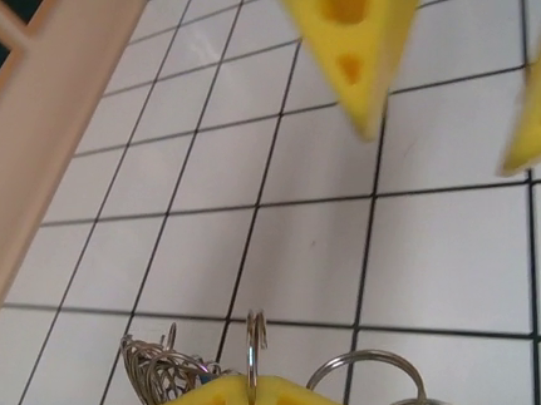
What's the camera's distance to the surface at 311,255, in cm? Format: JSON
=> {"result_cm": 36.4}
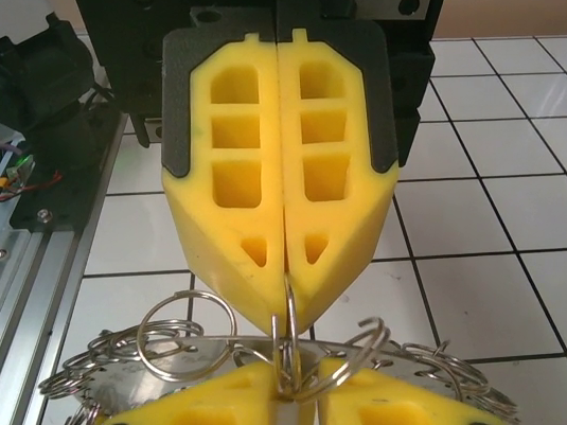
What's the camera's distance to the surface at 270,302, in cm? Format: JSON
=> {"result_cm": 8.0}
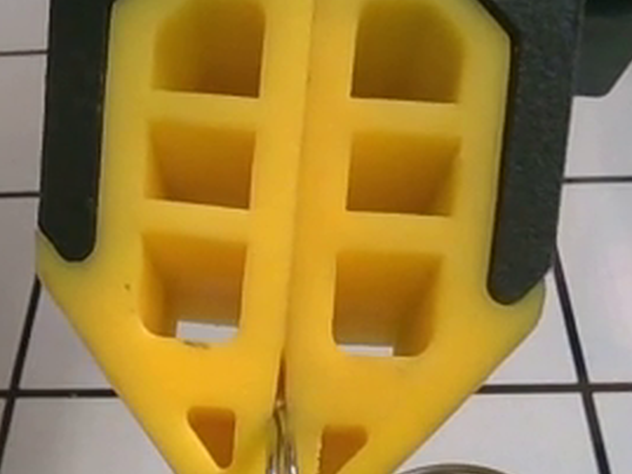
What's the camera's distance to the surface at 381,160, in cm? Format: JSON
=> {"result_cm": 9.5}
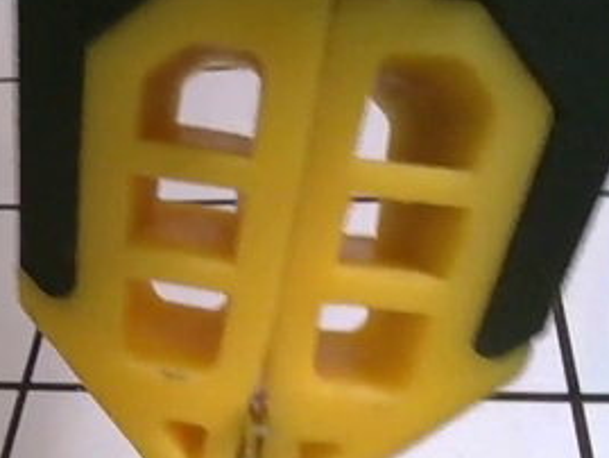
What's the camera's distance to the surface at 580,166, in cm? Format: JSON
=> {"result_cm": 8.3}
